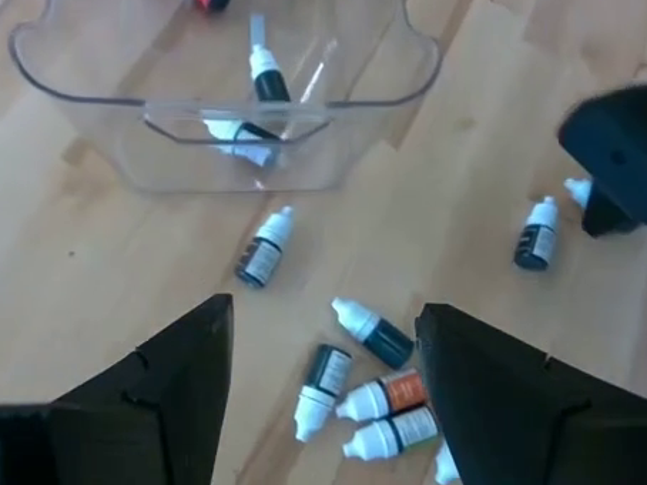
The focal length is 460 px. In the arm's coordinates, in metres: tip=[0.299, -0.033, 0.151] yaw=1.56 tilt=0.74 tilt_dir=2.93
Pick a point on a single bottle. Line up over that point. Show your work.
Single bottle: at (537, 236)
Spot straight below the gripper: (258, 376)
Error right in the image: about 0.169 m
Error up in the image: about 0.082 m
Image right, in the arm's axes = (cos(yaw), sin(yaw)) = (cos(1.56), sin(1.56)) = (0.011, 1.000)
Image up, in the arm's axes = (-sin(yaw), cos(yaw)) = (-1.000, 0.011)
Move = error right * image right + error up * image up = 0.169 * (0.011, 1.000) + 0.082 * (-1.000, 0.011) = (-0.080, 0.170) m
New position = tip + move = (0.299, -0.033) + (-0.080, 0.170) = (0.219, 0.137) m
Distance to move = sqrt((-0.080)^2 + 0.170^2) = 0.188 m
Already lined up (within 0.02 m)? 0.188 >= 0.02, so no
